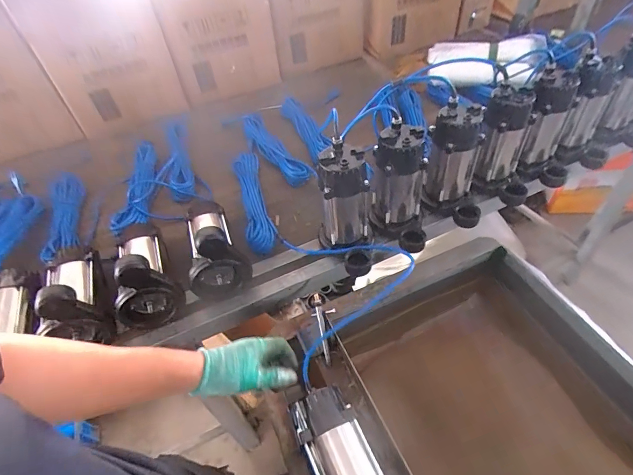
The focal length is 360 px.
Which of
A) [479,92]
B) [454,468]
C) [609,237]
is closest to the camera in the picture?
[454,468]

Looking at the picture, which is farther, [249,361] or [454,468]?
[454,468]

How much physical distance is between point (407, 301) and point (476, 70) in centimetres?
77.7

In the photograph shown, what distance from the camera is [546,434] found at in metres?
0.665

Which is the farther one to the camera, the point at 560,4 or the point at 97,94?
the point at 560,4

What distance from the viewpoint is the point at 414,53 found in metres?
1.372

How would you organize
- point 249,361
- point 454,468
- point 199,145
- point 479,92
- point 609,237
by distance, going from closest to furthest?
1. point 249,361
2. point 454,468
3. point 479,92
4. point 199,145
5. point 609,237

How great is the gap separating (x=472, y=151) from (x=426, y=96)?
0.489 m

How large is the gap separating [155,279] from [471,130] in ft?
2.148

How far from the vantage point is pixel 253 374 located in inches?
18.75

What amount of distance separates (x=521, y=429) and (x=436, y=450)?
163 mm

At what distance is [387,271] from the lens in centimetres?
74.4

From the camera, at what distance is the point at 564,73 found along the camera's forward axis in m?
0.766

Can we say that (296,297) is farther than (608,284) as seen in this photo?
No

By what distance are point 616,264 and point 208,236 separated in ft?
5.265

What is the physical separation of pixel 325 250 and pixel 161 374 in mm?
427

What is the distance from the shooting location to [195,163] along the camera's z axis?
1304mm

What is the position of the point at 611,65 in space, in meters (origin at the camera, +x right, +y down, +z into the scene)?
(0.646, -0.377, 0.791)

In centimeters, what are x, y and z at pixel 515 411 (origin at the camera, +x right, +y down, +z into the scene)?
(38.2, 33.4, 69.2)

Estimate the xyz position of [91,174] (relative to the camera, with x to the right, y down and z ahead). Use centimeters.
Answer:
(-74.2, -20.7, 119.3)

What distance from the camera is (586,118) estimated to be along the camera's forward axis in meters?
0.854

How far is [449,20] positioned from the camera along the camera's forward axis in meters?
1.345

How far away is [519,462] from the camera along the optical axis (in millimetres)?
664
